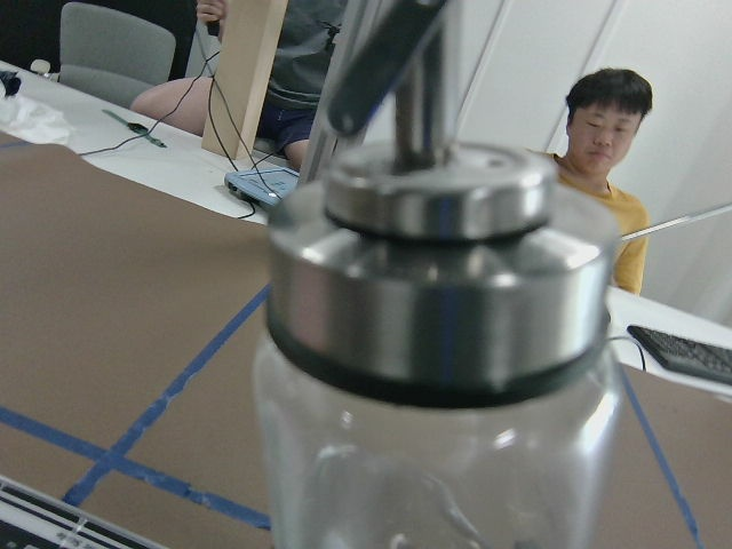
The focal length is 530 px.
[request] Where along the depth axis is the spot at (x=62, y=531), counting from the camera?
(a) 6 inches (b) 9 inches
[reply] b
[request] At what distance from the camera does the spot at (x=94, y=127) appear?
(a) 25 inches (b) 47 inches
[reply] b
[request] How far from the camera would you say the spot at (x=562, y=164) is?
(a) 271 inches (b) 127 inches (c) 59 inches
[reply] c
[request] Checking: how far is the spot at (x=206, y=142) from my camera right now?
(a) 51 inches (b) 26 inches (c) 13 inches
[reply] a
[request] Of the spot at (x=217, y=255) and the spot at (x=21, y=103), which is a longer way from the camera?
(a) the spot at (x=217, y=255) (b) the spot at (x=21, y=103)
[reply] b
